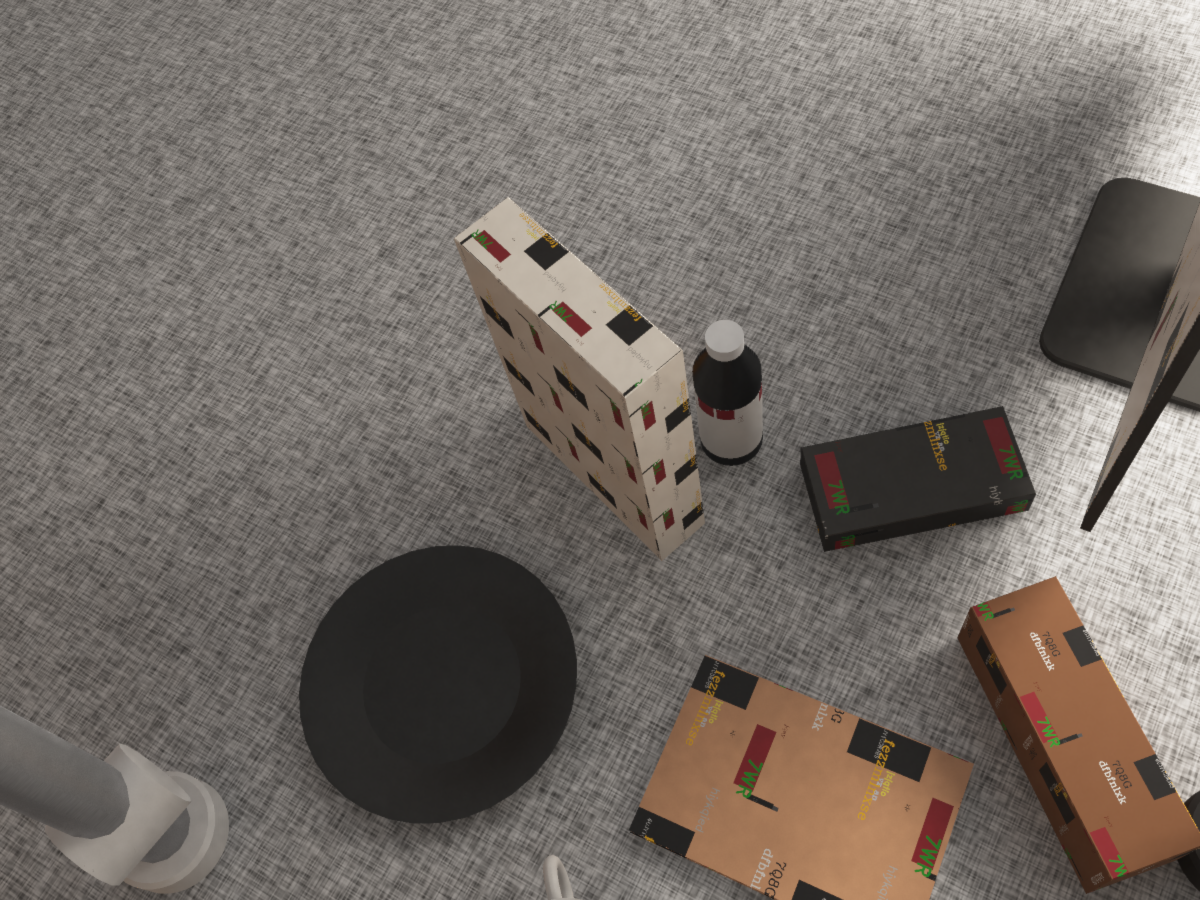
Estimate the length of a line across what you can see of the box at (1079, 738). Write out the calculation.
Physical size ≈ 20.7 cm
Edges: (1007, 594), (1146, 870)
Size in pixels = √((1146 - 1007)² + (870 - 594)²) = 309 px
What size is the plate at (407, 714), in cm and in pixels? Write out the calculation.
Physical size ≈ 23.3 cm
Edges: (335, 787), (540, 582)
Size in pixels = √((540 - 335)² + (787 - 582)²) = 290 px
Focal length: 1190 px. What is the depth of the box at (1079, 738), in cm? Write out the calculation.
Distance from the camera = focal length × physical size / size in pixels = 1190 × 20.7 / 309 = 79.7 cm
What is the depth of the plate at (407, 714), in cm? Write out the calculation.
Distance from the camera = focal length × physical size / size in pixels = 1190 × 23.3 / 290 = 95.6 cm
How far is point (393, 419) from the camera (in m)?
1.124
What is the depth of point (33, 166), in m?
1.338
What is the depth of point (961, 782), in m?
0.899
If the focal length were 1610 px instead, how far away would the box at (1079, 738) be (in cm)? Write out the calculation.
Distance from the camera = focal length × physical size / size in pixels = 1610 × 20.7 / 309 = 107.9 cm
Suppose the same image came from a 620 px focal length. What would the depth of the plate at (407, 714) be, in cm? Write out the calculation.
Distance from the camera = focal length × physical size / size in pixels = 620 × 23.3 / 290 = 49.8 cm
